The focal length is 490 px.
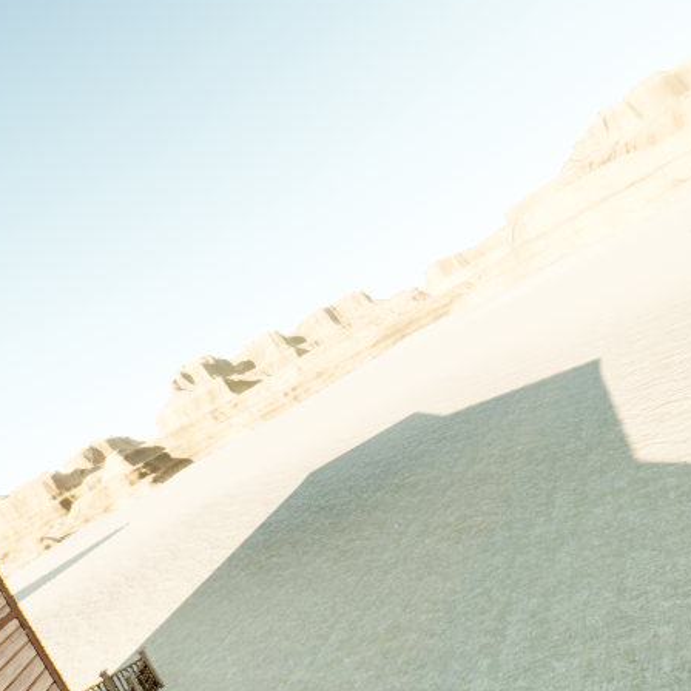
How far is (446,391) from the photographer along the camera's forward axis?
28.2 metres

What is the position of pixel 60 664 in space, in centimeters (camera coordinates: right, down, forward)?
(-1017, 1142, 1567)

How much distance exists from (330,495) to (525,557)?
11389 mm

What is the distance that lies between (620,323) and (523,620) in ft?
60.3

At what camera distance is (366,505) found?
1584 cm

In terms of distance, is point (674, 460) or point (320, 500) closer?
point (674, 460)

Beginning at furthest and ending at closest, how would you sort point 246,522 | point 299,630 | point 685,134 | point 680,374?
1. point 685,134
2. point 246,522
3. point 680,374
4. point 299,630

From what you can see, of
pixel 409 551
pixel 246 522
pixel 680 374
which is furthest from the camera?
pixel 246 522

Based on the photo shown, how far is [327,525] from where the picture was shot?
15.8 meters

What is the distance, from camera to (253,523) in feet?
69.7

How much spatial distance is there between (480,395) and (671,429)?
12.1 metres

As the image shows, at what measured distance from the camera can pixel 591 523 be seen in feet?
28.7

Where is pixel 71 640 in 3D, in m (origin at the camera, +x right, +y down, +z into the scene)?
(-11.03, 11.94, 17.79)

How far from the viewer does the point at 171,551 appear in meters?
24.5

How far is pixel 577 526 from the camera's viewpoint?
348 inches

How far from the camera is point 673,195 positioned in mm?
73052

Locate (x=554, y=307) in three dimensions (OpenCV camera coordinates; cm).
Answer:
(1501, -239, 3794)

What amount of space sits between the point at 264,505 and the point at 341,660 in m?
16.3

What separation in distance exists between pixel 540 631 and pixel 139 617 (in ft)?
49.7

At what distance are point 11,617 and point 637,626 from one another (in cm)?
909

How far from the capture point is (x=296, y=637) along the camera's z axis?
31.8 ft

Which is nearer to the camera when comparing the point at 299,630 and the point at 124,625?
the point at 299,630

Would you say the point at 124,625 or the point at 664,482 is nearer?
the point at 664,482
